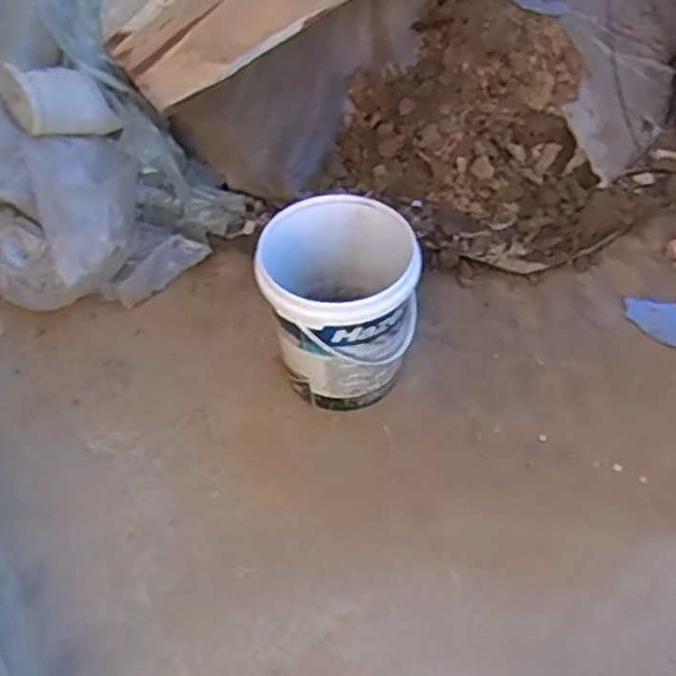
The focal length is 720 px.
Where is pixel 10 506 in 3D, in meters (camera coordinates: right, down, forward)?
(-0.651, 0.333, 1.462)

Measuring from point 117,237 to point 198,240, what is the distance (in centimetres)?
24.4

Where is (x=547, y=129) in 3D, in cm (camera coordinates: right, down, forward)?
(57.0, -56.8, 194.2)

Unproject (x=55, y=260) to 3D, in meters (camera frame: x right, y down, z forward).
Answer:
(-0.661, -0.183, 1.687)

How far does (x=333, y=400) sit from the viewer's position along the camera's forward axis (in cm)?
158.1

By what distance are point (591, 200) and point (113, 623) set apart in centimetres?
150.1

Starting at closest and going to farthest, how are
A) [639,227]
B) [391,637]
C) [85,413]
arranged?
[391,637] → [85,413] → [639,227]

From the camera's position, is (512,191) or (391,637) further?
(512,191)

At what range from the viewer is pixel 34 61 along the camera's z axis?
1909 mm

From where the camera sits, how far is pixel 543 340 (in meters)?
1.71

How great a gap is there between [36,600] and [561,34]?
1.87 m

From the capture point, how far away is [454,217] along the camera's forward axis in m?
1.90

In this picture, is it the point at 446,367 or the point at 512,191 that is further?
the point at 512,191

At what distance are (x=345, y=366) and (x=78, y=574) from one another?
0.64 m

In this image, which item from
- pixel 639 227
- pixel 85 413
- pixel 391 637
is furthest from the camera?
pixel 639 227

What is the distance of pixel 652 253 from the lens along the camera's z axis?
6.048 ft

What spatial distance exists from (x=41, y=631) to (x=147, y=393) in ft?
1.75

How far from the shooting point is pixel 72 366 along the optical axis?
1725mm

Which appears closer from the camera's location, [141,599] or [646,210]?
[141,599]

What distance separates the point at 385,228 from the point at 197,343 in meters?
0.56

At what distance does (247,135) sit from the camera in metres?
1.95

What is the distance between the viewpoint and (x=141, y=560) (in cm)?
140.0

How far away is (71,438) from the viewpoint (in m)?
1.59
